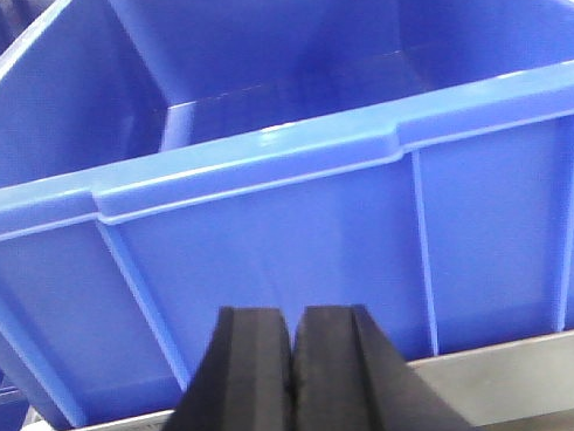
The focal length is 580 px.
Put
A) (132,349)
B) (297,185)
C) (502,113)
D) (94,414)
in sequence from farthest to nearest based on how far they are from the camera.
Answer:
(94,414) → (132,349) → (297,185) → (502,113)

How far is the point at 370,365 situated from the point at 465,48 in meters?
0.40

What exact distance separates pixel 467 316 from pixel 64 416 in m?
0.23

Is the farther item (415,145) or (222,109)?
(222,109)

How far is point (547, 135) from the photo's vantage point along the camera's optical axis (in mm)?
245

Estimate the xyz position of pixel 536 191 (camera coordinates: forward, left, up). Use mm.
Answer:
(265, -114, 11)

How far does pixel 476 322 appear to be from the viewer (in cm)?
31.6

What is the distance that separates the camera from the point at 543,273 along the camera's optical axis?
0.981ft

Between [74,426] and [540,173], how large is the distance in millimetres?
281

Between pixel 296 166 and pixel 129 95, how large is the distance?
44.8 cm

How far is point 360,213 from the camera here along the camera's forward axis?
26.2cm

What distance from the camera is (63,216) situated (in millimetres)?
241

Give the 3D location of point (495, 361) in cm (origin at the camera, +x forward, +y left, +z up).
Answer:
(32.6, -11.5, -8.0)

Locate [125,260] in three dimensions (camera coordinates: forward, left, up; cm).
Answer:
(26.2, 7.3, -2.0)

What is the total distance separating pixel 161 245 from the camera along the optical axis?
263 millimetres

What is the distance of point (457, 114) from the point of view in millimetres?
228

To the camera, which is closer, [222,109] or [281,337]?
[281,337]

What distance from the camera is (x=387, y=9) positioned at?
2.116 feet

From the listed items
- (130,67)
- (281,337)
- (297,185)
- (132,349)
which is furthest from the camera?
(130,67)

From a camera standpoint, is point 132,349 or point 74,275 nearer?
point 74,275

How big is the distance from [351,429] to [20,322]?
252mm

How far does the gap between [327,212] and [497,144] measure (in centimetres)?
7.8

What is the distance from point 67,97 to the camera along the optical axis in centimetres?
47.6
